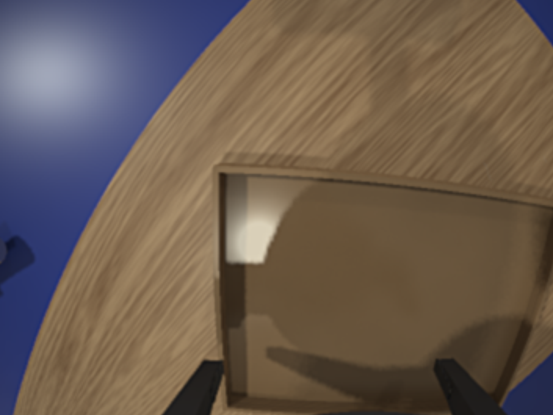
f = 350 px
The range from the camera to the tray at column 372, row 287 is 14.1 cm.
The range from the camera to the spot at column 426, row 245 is 13.5 cm.
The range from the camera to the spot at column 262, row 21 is 12.5 cm.
